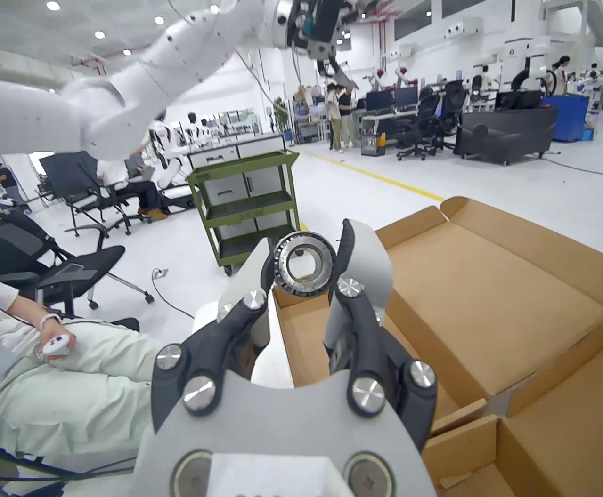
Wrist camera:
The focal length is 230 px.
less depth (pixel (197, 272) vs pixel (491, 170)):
Pixel (197, 272).
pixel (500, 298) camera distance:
0.31 metres.
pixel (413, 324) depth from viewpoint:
0.36 metres.
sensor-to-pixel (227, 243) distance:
1.89 metres.
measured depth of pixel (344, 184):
3.13 metres.
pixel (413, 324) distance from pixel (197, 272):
1.77 metres.
